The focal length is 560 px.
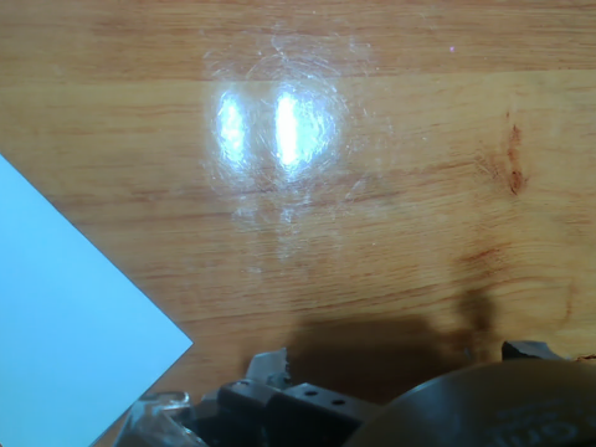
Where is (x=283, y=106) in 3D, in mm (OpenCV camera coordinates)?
(-11, -89, 425)

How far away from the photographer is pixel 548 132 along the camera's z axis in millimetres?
427

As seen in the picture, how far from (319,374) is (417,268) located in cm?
11.0

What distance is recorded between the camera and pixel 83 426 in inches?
16.77

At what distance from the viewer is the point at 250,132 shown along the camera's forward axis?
426 mm

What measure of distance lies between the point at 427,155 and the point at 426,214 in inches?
1.74

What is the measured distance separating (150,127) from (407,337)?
25.2 centimetres

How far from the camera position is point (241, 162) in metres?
0.426

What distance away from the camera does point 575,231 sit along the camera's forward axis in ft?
1.406

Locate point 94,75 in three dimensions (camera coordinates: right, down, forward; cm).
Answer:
(-15.3, -11.2, 42.4)

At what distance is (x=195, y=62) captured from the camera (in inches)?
16.70

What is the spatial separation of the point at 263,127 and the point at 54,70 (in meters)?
0.163

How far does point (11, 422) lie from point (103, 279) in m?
0.129

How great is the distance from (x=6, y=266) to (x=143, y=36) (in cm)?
20.0

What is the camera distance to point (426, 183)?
426 millimetres

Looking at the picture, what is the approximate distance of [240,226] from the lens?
427 millimetres

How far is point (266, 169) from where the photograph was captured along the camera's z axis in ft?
1.398

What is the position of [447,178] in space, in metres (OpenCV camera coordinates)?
(0.113, -0.034, 0.426)
